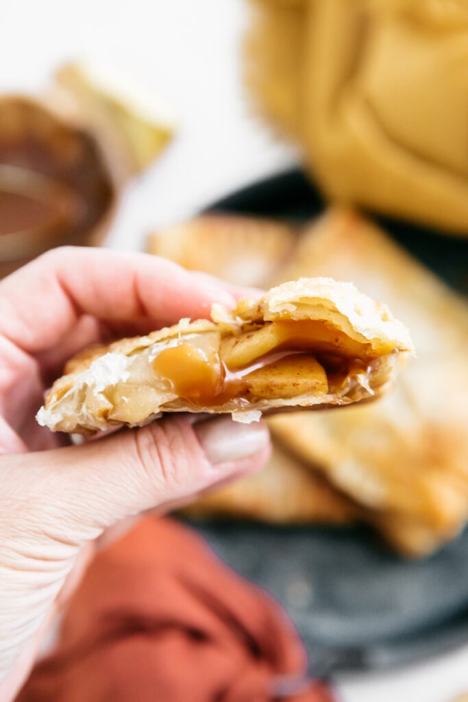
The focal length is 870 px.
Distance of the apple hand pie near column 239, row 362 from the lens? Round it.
Looks like 21 centimetres.
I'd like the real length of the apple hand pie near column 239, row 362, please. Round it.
That's around 9 centimetres.
